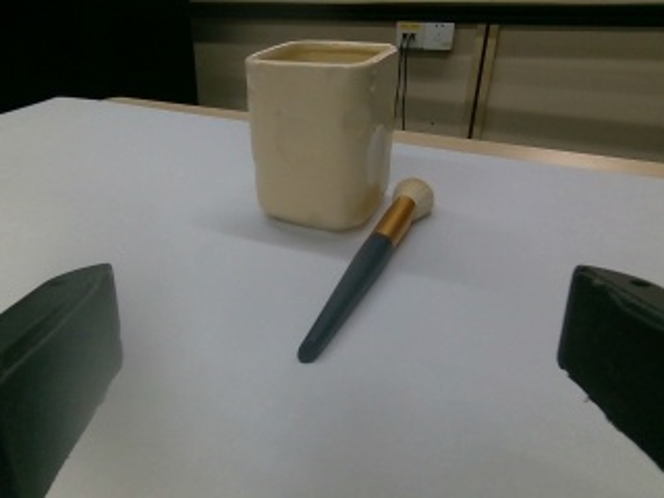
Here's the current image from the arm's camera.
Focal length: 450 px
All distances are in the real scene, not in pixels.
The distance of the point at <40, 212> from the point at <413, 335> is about 30 cm.
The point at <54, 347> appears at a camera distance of 7 cm.
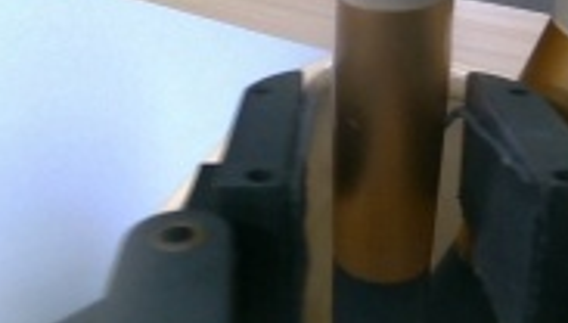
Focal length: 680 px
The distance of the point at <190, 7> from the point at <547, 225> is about 39 cm.
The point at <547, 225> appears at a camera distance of 7 cm.
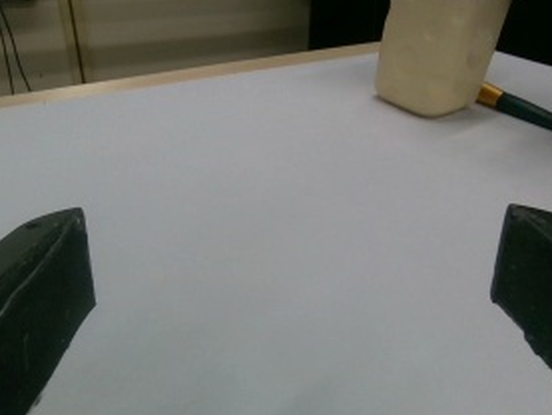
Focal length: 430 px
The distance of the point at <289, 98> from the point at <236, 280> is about 26 cm.
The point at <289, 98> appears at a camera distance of 43 cm.
